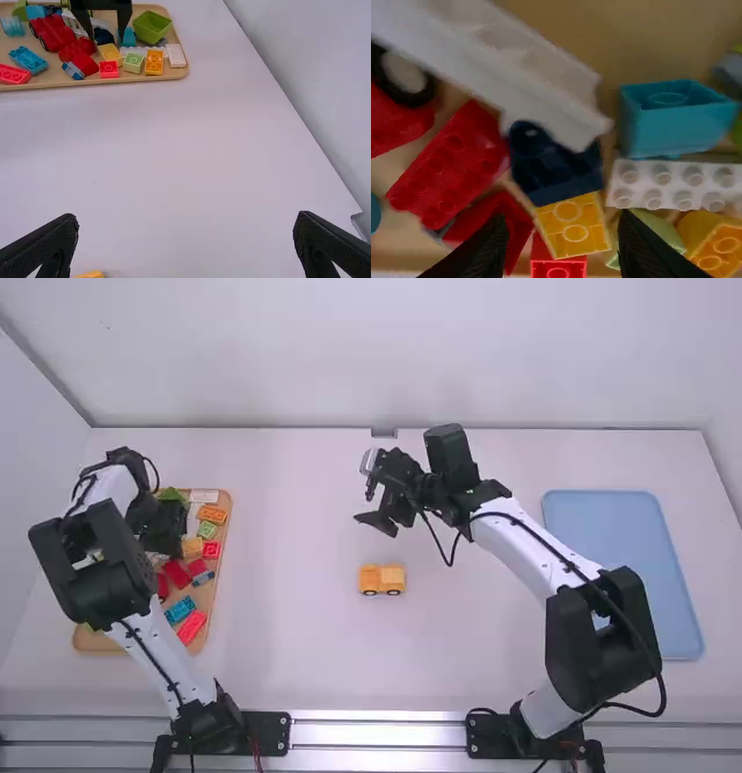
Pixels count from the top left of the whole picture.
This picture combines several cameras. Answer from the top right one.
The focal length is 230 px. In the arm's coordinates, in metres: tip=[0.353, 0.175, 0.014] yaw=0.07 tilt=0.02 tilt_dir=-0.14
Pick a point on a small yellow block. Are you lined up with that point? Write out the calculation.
Small yellow block: at (570, 224)
Going straight down, the gripper lands at: (562, 203)
Error right in the image ≈ 0.004 m
Error up in the image ≈ -0.014 m
Image right, in the arm's axes = (cos(yaw), sin(yaw)) = (cos(0.07), sin(0.07)) = (0.998, 0.070)
Image up, in the arm's axes = (-sin(yaw), cos(yaw)) = (-0.070, 0.998)
Move = error right * image right + error up * image up = 0.004 * (0.998, 0.070) + (-0.014) * (-0.070, 0.998) = (0.005, -0.014) m
Goal = tip + move = (0.353, 0.175) + (0.005, -0.014) = (0.358, 0.161) m
Distance to move = sqrt(0.005^2 + (-0.014)^2) = 0.015 m
Lined up (within 0.02 m)? 0.015 < 0.02, so yes
